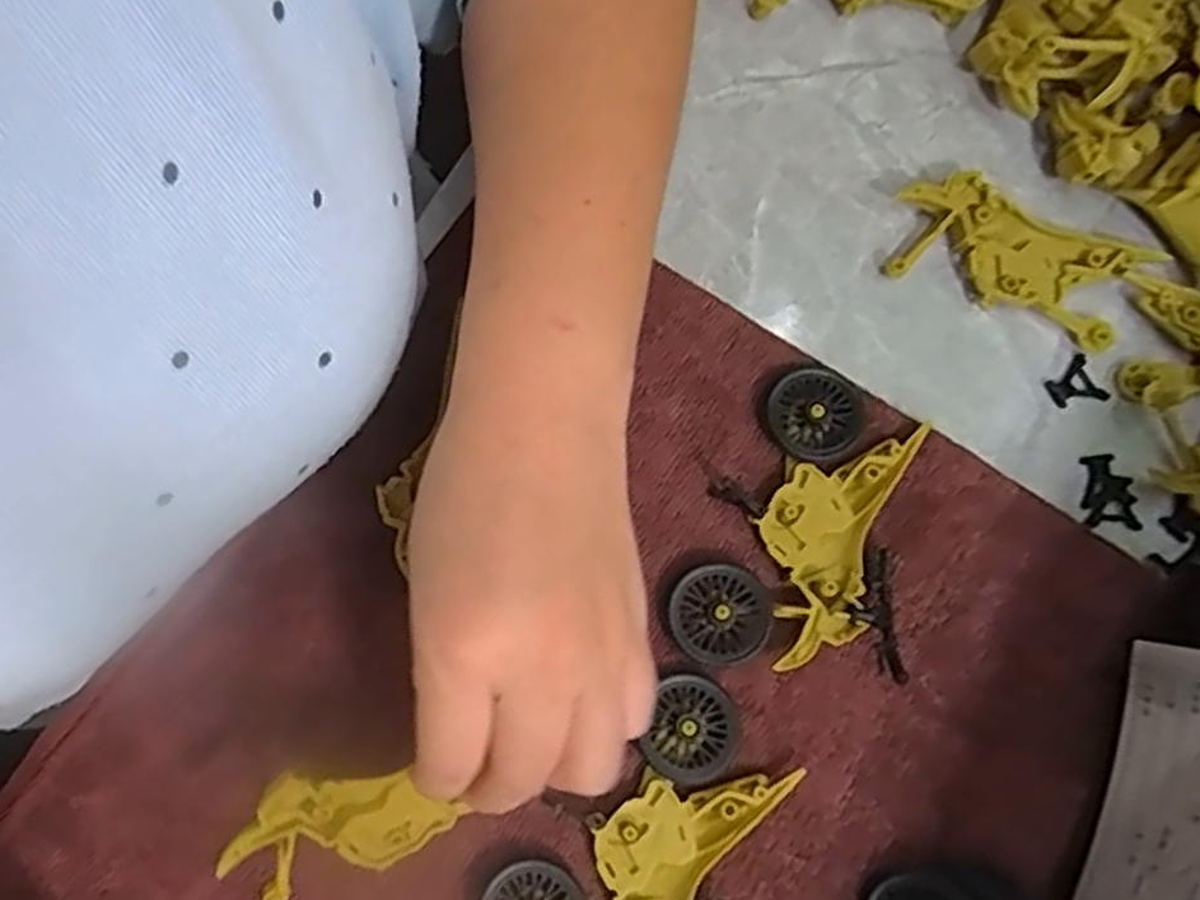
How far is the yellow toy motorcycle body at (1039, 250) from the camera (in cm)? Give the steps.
Edges: (898, 191), (1123, 276)
Physical span ~ 9.8 cm
Span in pixels = sqrt((1123 - 898)**2 + (276 - 191)**2) = 241 px
Focal length ~ 870 px
Depth = focal length * physical span / span in pixels = 870 * 9.8 / 241 = 35.4 cm
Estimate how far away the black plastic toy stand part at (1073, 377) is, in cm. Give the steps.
Edges: (1075, 353), (1107, 401)
Physical span ~ 2.3 cm
Span in pixels = sqrt((1107 - 1075)**2 + (401 - 353)**2) = 58 px
Depth = focal length * physical span / span in pixels = 870 * 2.3 / 58 = 34.5 cm
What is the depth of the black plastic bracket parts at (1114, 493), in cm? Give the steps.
Edges: (1095, 454), (1095, 530)
Physical span ~ 2.9 cm
Span in pixels = 530 - 454 = 76 px
Depth = focal length * physical span / span in pixels = 870 * 2.9 / 76 = 33.2 cm
